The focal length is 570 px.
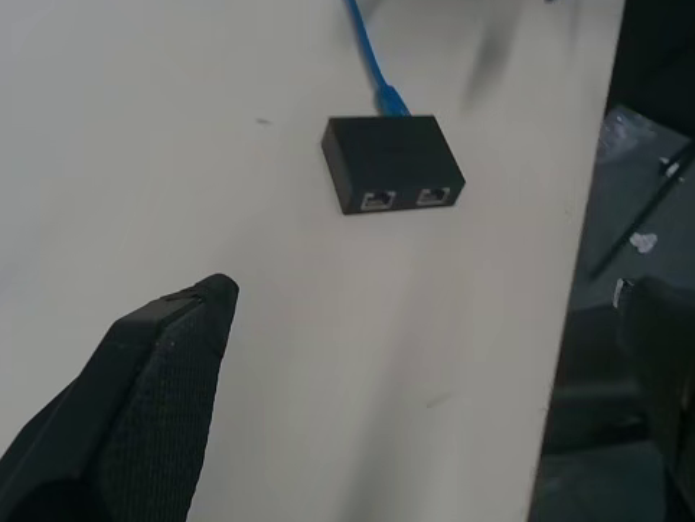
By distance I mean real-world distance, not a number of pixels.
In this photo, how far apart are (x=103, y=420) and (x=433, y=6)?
13.65 inches

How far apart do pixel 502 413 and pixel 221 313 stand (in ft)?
0.485

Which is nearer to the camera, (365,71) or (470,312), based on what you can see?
(470,312)

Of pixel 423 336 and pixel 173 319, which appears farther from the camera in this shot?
pixel 423 336

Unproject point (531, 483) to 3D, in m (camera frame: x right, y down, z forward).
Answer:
(0.066, 0.080, 0.201)

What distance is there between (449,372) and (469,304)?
3.3 cm

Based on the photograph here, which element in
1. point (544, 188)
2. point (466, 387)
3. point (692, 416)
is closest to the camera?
point (692, 416)

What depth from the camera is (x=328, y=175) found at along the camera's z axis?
256 mm

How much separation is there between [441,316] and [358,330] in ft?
0.119

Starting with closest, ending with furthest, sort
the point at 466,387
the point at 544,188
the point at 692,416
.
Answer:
1. the point at 692,416
2. the point at 466,387
3. the point at 544,188

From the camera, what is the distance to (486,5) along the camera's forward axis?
1.197 ft

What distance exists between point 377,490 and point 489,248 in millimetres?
118

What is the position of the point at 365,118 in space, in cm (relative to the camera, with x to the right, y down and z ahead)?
(0.8, -6.4, 25.6)

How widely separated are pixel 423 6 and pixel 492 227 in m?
0.168

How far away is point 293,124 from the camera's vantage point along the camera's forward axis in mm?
268

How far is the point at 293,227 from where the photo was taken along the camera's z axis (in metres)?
0.237

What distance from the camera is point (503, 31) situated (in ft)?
1.156

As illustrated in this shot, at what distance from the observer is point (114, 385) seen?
67 millimetres

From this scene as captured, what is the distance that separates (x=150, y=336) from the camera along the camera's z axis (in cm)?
7.4

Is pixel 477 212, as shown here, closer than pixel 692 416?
No

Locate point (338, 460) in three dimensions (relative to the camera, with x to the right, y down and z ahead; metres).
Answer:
(-0.003, 0.066, 0.190)

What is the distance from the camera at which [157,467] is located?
71 mm

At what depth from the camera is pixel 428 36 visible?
32.9cm
